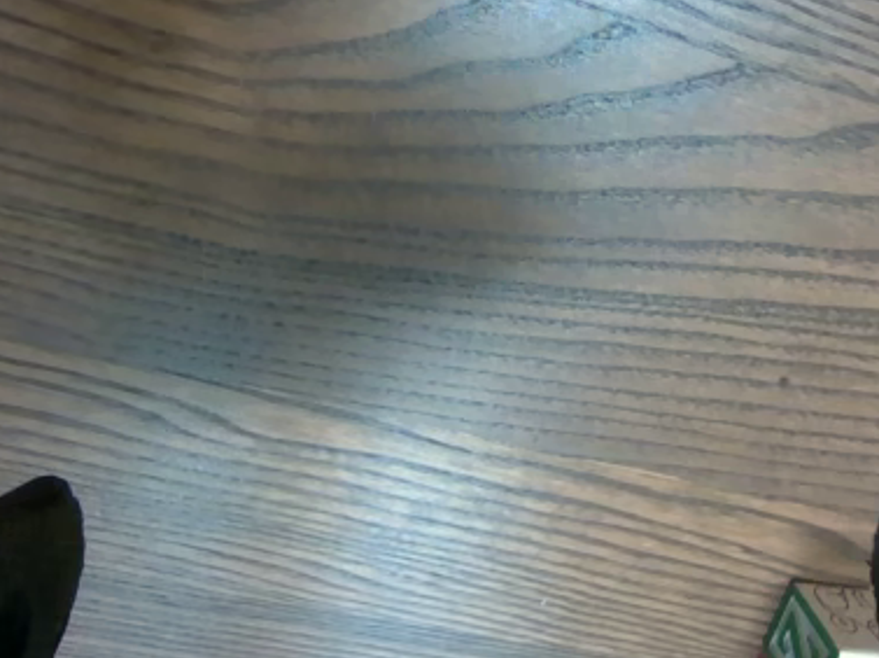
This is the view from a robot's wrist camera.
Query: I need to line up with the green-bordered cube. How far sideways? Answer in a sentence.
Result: It comes to 11.4 cm to the right.
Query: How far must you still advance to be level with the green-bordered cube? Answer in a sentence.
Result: I'd say 9.1 cm.
